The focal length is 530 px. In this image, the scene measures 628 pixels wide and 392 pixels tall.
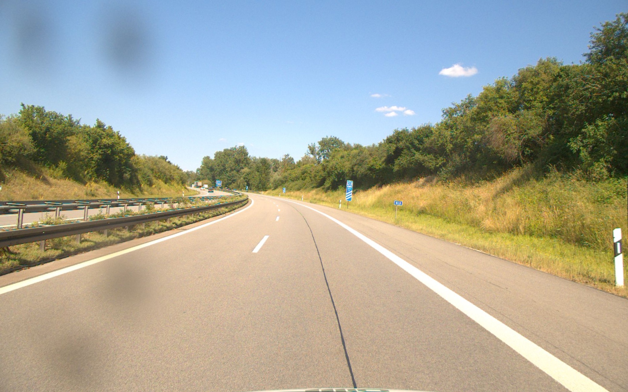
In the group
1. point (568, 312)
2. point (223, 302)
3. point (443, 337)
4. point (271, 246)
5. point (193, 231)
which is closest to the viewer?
point (443, 337)

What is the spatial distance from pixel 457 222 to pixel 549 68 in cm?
1160

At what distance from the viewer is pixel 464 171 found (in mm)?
41625

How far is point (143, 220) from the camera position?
1903cm

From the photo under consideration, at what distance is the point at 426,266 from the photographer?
11588 mm

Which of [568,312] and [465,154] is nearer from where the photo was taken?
[568,312]

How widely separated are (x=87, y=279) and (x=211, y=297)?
3233 millimetres

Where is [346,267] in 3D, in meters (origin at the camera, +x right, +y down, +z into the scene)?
(0.58, 1.54, 11.35)

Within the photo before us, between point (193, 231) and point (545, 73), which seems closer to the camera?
point (193, 231)

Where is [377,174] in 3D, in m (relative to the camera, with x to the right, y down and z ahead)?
(8.11, -2.39, 73.22)

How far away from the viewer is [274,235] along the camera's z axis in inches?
814

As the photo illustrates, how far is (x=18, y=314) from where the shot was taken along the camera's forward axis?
6900 millimetres

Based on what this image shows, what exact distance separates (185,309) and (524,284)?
576 cm

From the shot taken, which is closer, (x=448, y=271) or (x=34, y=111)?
(x=448, y=271)

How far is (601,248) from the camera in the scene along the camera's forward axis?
15593mm

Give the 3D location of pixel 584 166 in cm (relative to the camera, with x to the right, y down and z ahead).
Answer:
(1098, -105, 2190)

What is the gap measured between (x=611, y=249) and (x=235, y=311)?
41.5 ft

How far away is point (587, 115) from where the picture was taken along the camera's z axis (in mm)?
27640

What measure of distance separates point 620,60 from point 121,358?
880 inches

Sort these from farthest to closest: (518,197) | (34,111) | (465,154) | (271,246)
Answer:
(34,111), (465,154), (518,197), (271,246)

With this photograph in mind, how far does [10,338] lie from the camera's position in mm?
5769

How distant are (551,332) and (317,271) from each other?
554 cm

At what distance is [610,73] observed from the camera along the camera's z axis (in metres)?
27.0
